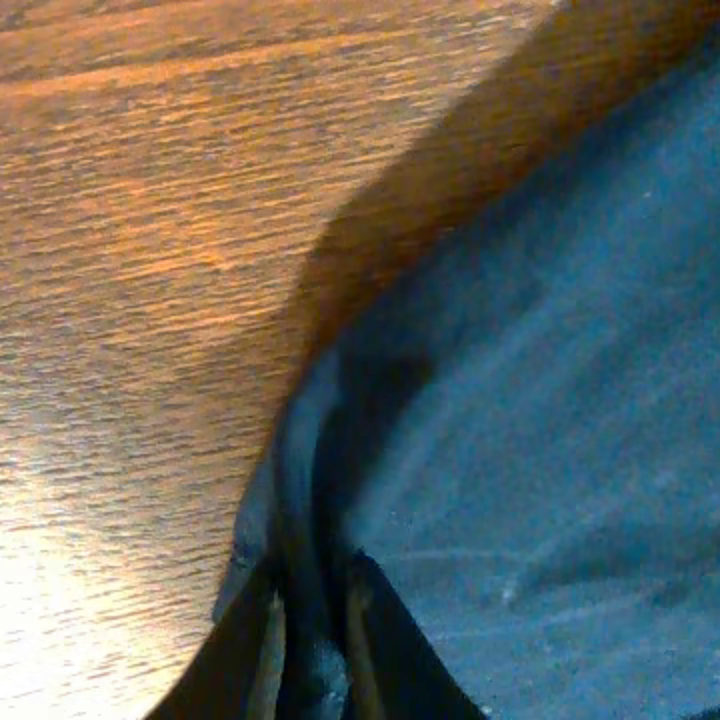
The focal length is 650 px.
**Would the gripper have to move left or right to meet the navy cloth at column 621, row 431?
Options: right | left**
right

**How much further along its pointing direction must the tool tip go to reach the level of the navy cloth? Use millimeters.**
15 mm

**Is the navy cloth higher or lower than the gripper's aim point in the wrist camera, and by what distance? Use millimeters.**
Up: 18 mm

